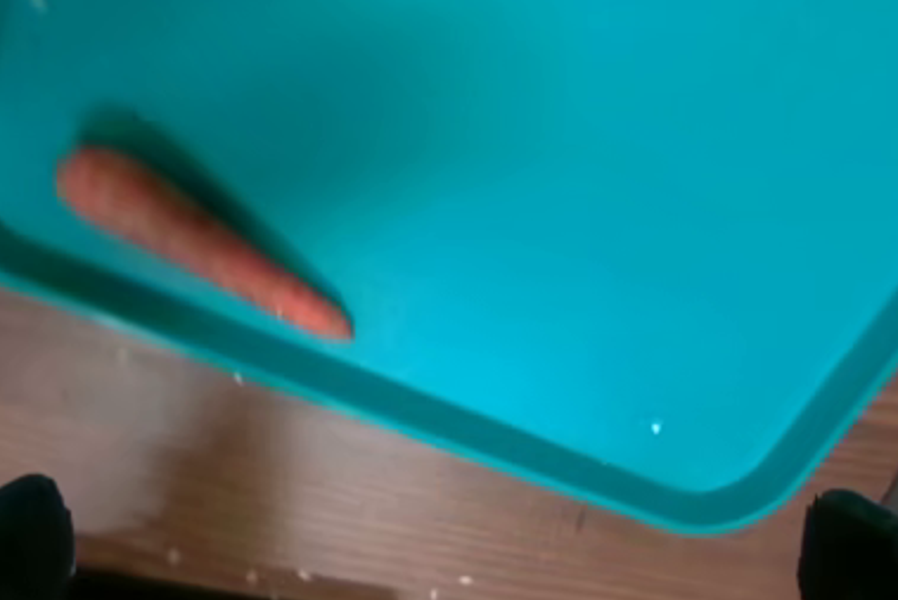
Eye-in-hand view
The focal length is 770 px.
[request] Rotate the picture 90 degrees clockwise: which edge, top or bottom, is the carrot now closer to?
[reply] top
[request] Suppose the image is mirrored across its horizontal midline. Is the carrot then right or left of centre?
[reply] left
